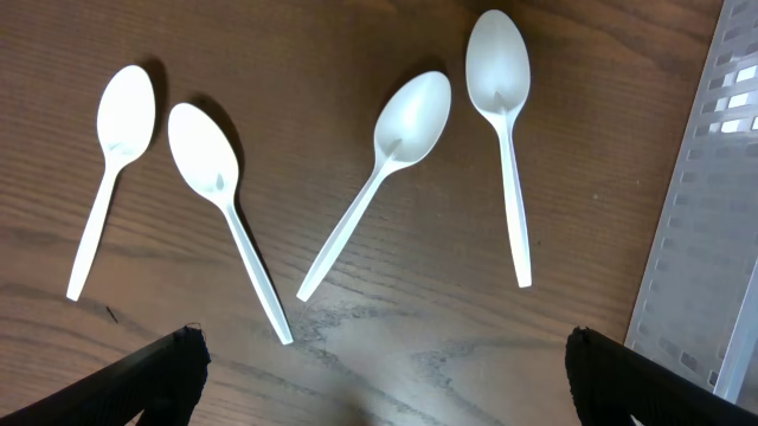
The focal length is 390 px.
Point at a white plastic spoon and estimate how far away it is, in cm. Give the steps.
Pixel: (411, 120)
Endpoints: (304, 301), (440, 74)
Apparent span = √((440 − 304)² + (301 − 74)²) = 265 px
Real span ≈ 16.8 cm
Depth = focal length × real span ÷ apparent span = 390 × 16.8 ÷ 265 = 24.7 cm
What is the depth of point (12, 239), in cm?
26.3
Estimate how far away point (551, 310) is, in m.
0.251
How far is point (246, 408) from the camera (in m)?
0.270
